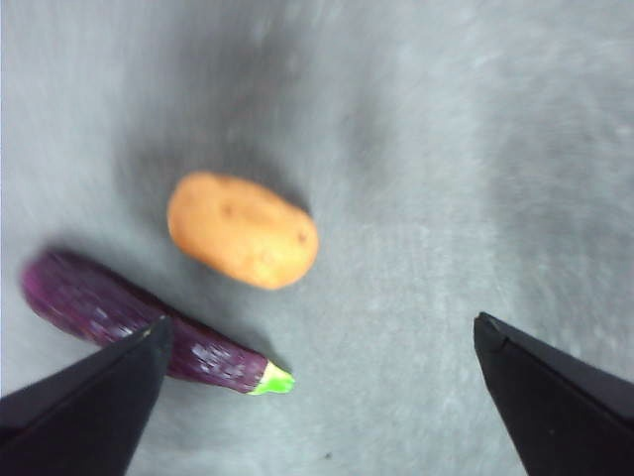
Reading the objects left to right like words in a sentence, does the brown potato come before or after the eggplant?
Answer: After
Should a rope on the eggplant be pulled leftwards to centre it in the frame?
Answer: No
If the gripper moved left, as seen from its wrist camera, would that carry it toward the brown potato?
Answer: Yes
